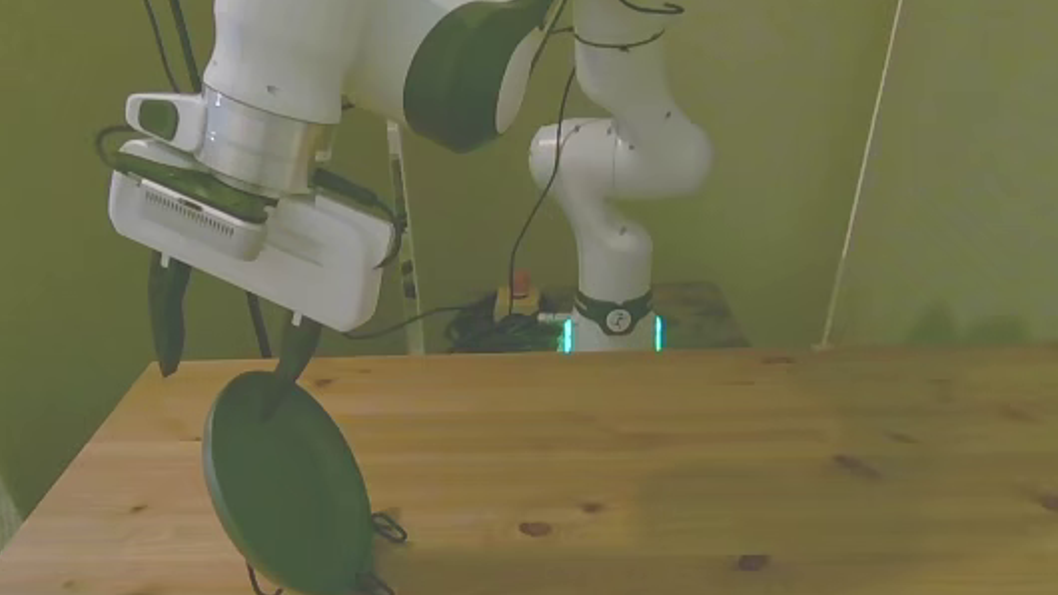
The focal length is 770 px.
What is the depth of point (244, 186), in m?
0.498
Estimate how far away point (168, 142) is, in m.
0.497
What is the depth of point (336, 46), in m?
0.466
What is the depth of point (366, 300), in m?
0.530
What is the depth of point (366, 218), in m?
0.509
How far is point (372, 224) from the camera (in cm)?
50.9
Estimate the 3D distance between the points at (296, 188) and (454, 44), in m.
0.136
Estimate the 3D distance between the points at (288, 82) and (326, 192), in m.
0.072
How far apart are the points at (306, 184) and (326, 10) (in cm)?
10.4
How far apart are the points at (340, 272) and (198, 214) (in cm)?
10.9
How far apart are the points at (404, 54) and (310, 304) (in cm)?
17.4
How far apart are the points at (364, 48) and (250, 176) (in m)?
0.117
